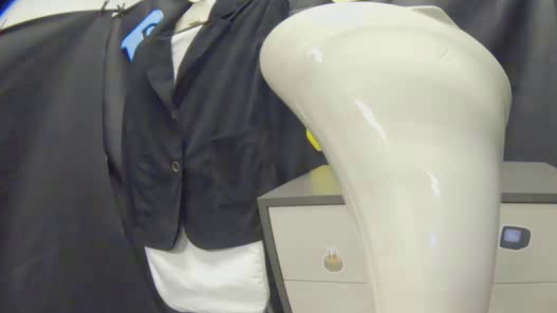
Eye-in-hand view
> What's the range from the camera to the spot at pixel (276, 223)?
55.4 centimeters
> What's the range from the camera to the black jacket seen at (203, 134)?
69.8 centimeters
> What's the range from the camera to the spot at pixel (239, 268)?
66.0 centimeters
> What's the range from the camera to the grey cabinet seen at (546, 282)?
37.5 centimeters
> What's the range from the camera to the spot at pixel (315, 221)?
52.8 centimeters
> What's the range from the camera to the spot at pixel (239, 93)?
67.5 centimeters
